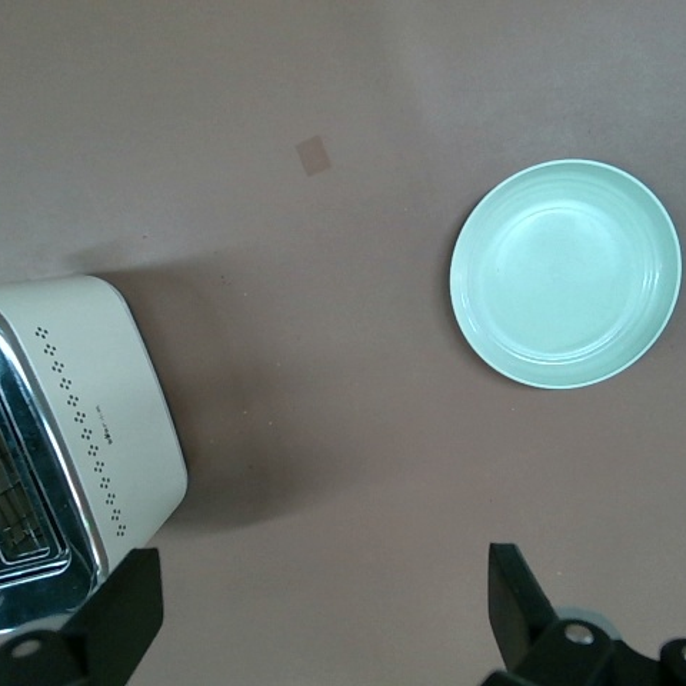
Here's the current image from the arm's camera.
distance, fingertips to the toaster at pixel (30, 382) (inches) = 12
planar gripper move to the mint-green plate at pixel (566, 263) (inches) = 8 to the right, 4 up
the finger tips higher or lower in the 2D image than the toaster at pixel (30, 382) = lower
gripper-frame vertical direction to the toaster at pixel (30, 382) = up
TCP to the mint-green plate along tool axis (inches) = 14
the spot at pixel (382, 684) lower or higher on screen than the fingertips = lower
